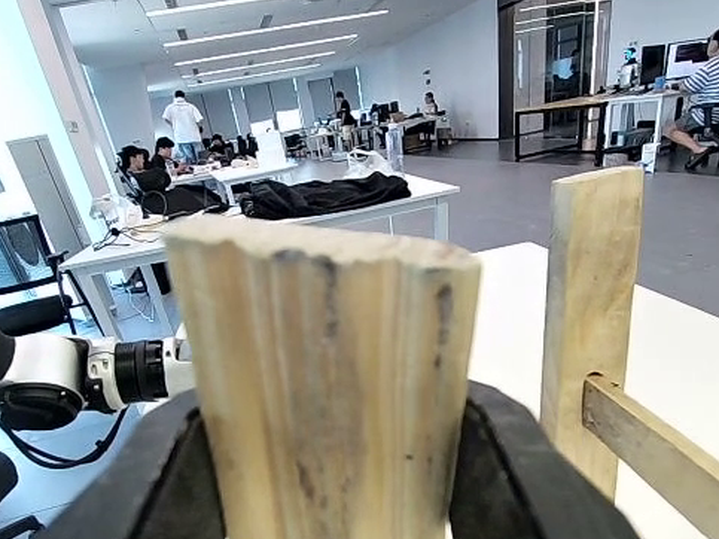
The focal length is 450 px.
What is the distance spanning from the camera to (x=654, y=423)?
0.562 feet

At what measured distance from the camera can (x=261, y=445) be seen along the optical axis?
0.232 feet

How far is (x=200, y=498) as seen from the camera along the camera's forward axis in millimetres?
67

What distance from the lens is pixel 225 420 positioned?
70 millimetres

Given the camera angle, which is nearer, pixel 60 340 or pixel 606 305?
pixel 606 305

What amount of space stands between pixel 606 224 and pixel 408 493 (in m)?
0.159

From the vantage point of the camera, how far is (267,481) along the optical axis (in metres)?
0.072

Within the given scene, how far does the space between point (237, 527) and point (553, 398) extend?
173 mm

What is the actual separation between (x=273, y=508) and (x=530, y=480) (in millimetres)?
43

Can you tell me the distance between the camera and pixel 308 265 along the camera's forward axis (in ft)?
0.215

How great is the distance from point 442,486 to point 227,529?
39 millimetres

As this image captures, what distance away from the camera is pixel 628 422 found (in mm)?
178

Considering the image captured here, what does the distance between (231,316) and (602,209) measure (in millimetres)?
170

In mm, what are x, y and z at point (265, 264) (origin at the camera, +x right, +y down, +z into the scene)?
(-14, -1, 66)

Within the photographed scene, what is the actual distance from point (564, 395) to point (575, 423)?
0.016 m

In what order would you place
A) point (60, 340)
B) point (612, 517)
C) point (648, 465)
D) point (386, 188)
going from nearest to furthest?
point (612, 517), point (648, 465), point (60, 340), point (386, 188)

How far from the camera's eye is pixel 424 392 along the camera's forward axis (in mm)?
69

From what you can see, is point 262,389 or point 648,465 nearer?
point 262,389

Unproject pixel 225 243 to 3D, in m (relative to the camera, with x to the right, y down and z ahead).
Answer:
(-0.019, -0.004, 0.066)

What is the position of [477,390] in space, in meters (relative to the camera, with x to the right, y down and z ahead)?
(0.020, 0.021, 0.076)

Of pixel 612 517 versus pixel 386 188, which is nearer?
pixel 612 517

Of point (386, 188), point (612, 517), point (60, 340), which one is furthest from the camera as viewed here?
point (386, 188)

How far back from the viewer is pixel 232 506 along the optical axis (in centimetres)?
7.3
